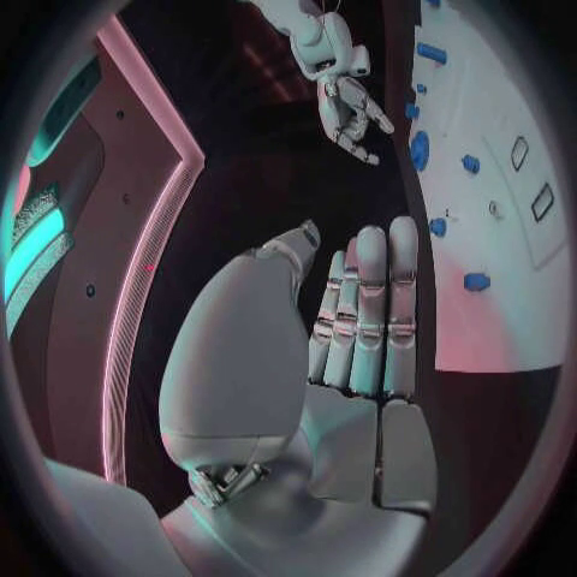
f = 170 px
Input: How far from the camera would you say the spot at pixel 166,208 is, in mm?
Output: Estimated at 1107 mm.
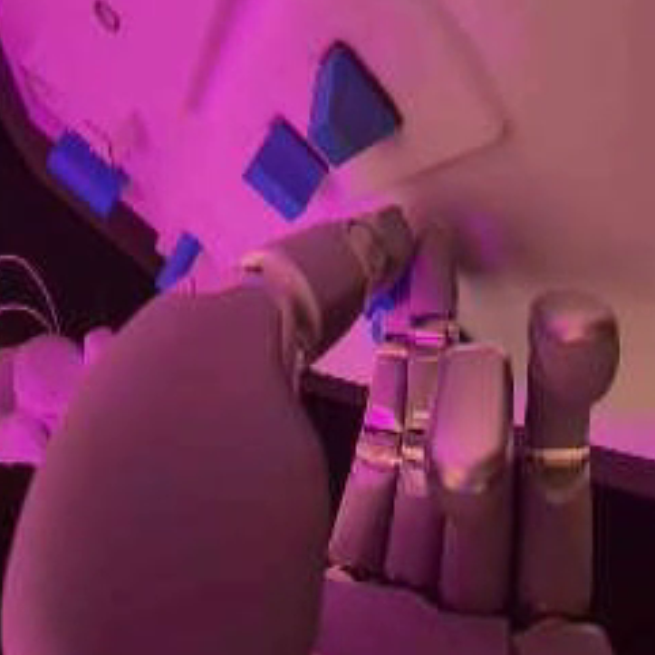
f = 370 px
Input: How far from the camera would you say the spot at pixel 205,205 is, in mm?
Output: Estimated at 208 mm.
